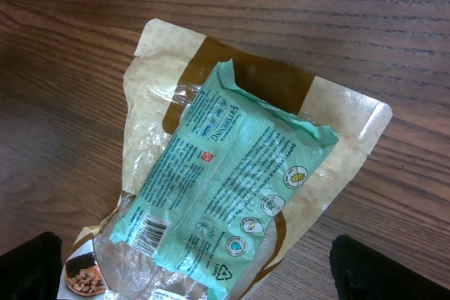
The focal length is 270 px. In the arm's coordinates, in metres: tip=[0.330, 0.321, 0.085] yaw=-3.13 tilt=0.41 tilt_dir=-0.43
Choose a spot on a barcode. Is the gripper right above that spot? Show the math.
Barcode: at (149, 236)
Spot straight below the gripper: (238, 190)
Error right in the image ≈ -0.044 m
Error up in the image ≈ -0.028 m
Image right, in the arm's axes = (cos(yaw), sin(yaw)) = (cos(-3.13), sin(-3.13)) = (-1.000, -0.012)
Image up, in the arm's axes = (-sin(yaw), cos(yaw)) = (0.012, -1.000)
Move = error right * image right + error up * image up = -0.044 * (-1.000, -0.012) + (-0.028) * (0.012, -1.000) = (0.044, 0.029) m
Goal = tip + move = (0.330, 0.321) + (0.044, 0.029) = (0.374, 0.350) m
Distance to move = sqrt(0.044^2 + 0.029^2) = 0.053 m
Lined up (within 0.02 m)? 0.053 >= 0.02, so no
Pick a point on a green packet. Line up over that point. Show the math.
Green packet: at (243, 153)
Spot straight below the gripper: (238, 190)
Error right in the image ≈ 0.002 m
Error up in the image ≈ 0.020 m
Image right, in the arm's axes = (cos(yaw), sin(yaw)) = (cos(-3.13), sin(-3.13)) = (-1.000, -0.012)
Image up, in the arm's axes = (-sin(yaw), cos(yaw)) = (0.012, -1.000)
Move = error right * image right + error up * image up = 0.002 * (-1.000, -0.012) + 0.020 * (0.012, -1.000) = (-0.002, -0.020) m
Goal = tip + move = (0.330, 0.321) + (-0.002, -0.020) = (0.328, 0.301) m
Distance to move = sqrt((-0.002)^2 + (-0.020)^2) = 0.02010 m
Lined up already (within 0.02 m)? 0.02010 >= 0.02, so no
